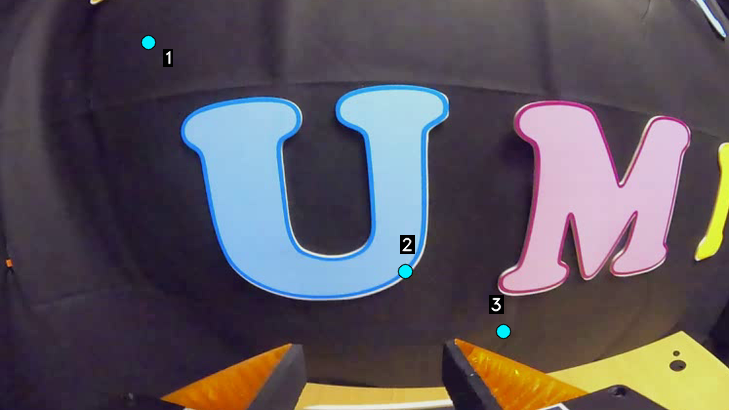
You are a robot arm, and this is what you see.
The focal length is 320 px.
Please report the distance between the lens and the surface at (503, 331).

About 43.8 centimetres

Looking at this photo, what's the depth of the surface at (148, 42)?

About 32.4 centimetres

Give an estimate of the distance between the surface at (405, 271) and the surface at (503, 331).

About 22.0 centimetres

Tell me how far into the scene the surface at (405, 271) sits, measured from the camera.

About 40.7 centimetres

